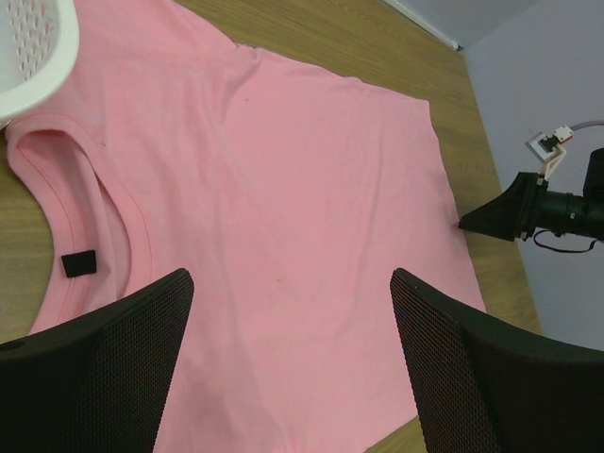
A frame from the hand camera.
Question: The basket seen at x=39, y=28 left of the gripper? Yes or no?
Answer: Yes.

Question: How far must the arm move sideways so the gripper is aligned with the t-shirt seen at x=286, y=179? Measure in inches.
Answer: Roughly 0.5 in left for the t-shirt seen at x=286, y=179.

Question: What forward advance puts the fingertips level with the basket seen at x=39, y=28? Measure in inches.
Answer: Around 6.0 in to go.

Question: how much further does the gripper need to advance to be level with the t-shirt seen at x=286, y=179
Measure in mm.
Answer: About 210 mm.

